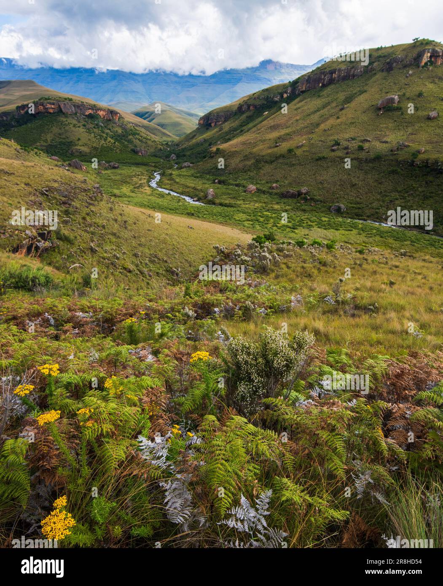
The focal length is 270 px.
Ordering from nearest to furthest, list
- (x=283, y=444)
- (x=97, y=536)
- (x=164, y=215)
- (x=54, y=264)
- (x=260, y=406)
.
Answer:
(x=97, y=536)
(x=283, y=444)
(x=260, y=406)
(x=54, y=264)
(x=164, y=215)

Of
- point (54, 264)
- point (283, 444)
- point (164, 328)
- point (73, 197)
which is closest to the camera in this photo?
point (283, 444)

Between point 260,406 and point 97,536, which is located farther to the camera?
point 260,406

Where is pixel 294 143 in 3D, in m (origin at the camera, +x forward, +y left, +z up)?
(78.81, -20.92, 42.87)

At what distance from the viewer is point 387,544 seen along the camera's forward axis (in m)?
1.90

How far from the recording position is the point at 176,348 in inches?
206

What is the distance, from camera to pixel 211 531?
77.8 inches

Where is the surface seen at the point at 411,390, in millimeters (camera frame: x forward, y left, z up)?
(3738, -2581, -1328)

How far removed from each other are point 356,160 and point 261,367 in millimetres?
72251

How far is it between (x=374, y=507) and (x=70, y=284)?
11797 millimetres

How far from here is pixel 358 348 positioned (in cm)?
577

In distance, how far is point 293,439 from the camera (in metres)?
2.89

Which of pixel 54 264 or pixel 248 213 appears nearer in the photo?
pixel 54 264

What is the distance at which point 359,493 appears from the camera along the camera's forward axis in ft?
7.61

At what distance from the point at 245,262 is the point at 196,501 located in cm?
1711

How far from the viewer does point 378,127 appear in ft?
229

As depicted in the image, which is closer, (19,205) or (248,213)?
(19,205)

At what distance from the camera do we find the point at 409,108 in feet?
225

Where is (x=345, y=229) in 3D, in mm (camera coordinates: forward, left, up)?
(40531, -18224, 9423)

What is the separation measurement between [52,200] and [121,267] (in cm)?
751

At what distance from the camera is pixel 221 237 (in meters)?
26.1

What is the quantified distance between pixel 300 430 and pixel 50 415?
94.7 inches

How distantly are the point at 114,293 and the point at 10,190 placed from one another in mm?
11066
